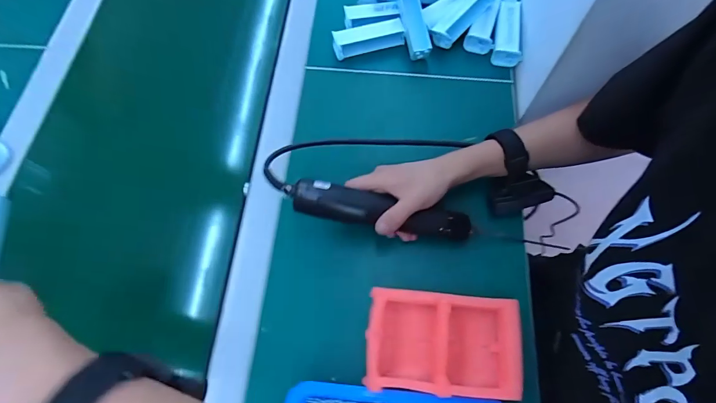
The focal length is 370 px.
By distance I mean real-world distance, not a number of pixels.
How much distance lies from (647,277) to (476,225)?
6.69 inches

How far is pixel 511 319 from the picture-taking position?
359mm

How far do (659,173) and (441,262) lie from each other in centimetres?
25.2

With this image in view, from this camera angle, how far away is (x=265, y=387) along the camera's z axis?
17.17 inches

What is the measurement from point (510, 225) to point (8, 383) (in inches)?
17.08

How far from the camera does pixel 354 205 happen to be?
38.3 cm

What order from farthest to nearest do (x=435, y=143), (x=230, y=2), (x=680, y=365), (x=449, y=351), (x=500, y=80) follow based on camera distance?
1. (x=230, y=2)
2. (x=500, y=80)
3. (x=435, y=143)
4. (x=449, y=351)
5. (x=680, y=365)

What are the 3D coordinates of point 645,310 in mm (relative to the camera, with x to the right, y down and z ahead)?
(229, 87, 286)

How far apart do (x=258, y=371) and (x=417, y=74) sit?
44.6 cm

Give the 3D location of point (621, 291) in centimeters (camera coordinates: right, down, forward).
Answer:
(21.6, 7.3, 29.5)

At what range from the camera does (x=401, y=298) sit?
1.219 feet

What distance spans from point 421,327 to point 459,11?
0.431 meters

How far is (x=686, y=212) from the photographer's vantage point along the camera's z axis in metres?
0.246

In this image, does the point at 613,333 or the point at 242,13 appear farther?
the point at 242,13

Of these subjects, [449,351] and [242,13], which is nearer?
[449,351]

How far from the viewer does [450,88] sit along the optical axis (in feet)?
1.796

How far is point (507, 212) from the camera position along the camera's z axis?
0.426 meters

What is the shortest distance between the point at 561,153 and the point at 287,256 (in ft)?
1.160

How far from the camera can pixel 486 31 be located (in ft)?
1.732

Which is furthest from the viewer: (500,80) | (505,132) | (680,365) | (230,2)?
(230,2)

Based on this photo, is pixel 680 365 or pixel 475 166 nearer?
pixel 680 365

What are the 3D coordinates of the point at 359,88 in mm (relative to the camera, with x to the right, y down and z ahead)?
(3, -173, 570)

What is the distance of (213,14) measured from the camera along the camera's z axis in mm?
883
